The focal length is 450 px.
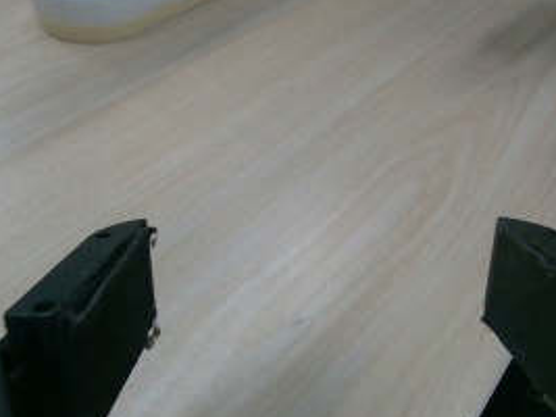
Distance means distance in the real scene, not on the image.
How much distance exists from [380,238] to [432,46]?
14.4cm

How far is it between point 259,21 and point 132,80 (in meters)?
0.085

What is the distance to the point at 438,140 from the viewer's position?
20.6cm

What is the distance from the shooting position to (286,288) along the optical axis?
152mm

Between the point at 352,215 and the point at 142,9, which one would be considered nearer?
the point at 352,215

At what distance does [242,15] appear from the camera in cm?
26.1

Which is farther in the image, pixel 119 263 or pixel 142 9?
pixel 142 9

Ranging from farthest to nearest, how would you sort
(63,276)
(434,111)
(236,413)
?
(434,111) → (236,413) → (63,276)

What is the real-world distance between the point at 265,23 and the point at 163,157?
11.7cm

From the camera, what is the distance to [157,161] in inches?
7.28

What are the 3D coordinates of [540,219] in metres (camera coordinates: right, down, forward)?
(0.106, 0.005, 0.180)

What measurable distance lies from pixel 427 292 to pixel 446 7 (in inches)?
8.46

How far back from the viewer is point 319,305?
0.150 metres

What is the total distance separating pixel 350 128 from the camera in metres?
0.207

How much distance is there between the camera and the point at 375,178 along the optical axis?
0.615ft

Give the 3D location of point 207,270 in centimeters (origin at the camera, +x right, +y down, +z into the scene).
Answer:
(-2.4, 2.1, 15.4)

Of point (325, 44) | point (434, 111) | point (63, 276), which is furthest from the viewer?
point (325, 44)

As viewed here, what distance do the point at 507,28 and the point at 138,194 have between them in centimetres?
24.6

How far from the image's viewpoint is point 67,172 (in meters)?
0.178

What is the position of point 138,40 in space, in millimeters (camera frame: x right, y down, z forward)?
(-73, -88, 237)

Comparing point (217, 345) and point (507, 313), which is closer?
point (507, 313)

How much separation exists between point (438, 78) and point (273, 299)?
0.515ft

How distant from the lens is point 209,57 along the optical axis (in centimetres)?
23.3
